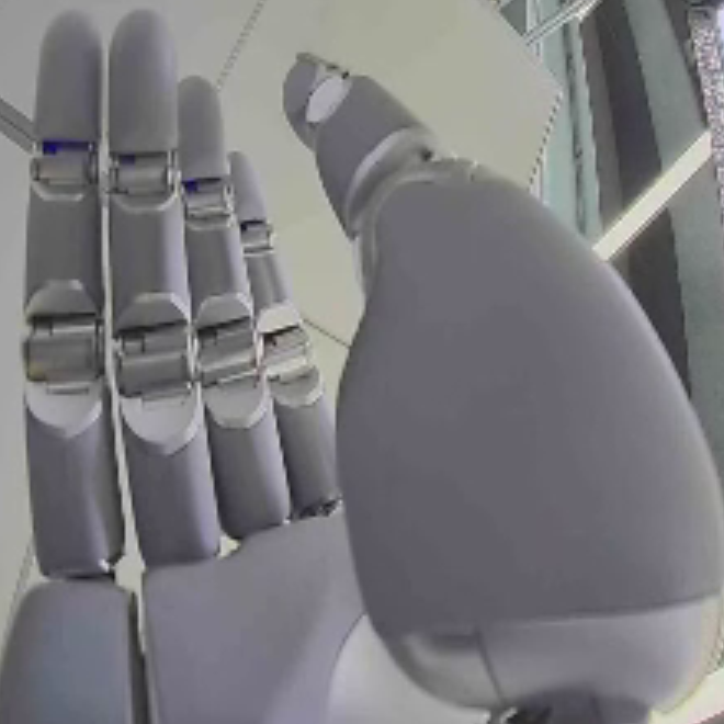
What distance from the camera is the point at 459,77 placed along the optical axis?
4.561 feet

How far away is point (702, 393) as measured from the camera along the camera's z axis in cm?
196.8

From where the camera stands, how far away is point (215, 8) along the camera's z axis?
1101mm

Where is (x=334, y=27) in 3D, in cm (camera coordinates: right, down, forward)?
(-9.2, -82.7, 121.8)

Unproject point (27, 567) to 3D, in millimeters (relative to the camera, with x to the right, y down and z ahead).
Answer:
(-905, 497, 1011)

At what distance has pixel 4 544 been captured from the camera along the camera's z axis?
1021mm

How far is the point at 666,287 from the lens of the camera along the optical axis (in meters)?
2.200

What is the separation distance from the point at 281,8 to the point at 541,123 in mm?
1036

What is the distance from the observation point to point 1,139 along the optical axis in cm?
100.6

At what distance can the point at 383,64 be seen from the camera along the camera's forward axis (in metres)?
1.292

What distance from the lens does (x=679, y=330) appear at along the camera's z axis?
212.0 centimetres

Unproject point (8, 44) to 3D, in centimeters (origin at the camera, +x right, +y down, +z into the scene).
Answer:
(-106.3, -68.9, 92.0)

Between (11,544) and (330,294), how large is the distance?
45.19 inches

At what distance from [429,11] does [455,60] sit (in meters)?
0.169

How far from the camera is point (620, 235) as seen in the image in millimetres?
1664
